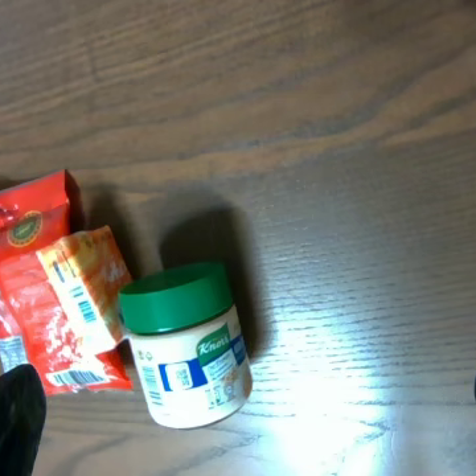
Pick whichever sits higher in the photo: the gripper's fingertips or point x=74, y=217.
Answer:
In the photo, point x=74, y=217 appears higher than the gripper's fingertips.
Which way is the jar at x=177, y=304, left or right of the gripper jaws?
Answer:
The jar? left.
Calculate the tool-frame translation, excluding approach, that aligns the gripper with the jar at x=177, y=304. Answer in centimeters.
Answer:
The gripper should go 3.9 centimeters left and 5.8 centimeters down.
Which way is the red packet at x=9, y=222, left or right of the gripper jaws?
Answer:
The red packet? left.
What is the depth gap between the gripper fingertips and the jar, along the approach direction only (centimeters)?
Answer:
12.3 centimeters.
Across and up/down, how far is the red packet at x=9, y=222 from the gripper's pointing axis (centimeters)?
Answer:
Go 17.4 centimeters left and 4.8 centimeters down.
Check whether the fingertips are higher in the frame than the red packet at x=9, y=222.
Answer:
No.
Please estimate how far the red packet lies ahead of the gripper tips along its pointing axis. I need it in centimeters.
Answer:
About 21.1 centimeters along the axis.
